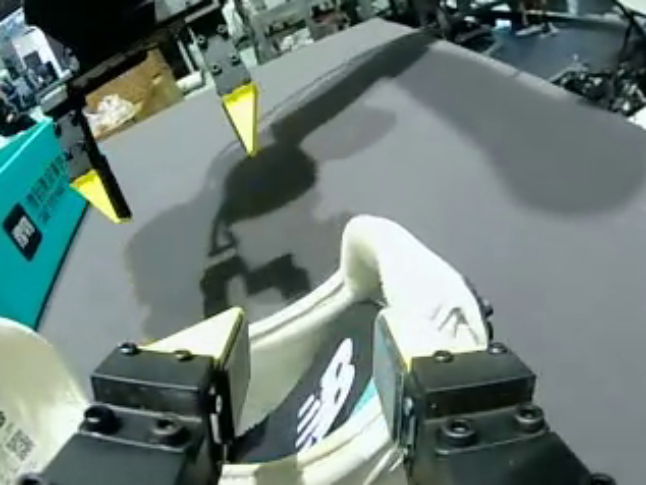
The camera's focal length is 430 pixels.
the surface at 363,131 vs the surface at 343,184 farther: the surface at 363,131
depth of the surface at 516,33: 231 cm
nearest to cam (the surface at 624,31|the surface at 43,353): the surface at 43,353
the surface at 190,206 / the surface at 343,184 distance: 19 cm
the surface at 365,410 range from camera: 13 cm
